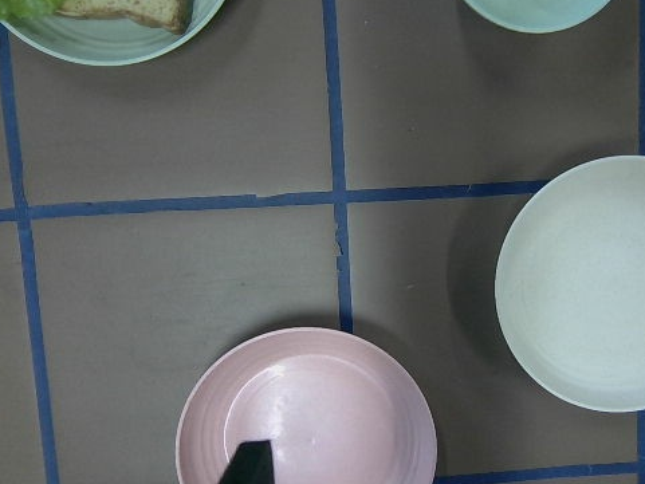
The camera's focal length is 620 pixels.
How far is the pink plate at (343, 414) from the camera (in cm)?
49.5
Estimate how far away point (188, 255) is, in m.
0.491
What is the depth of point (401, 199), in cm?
49.4
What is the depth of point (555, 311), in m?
0.504
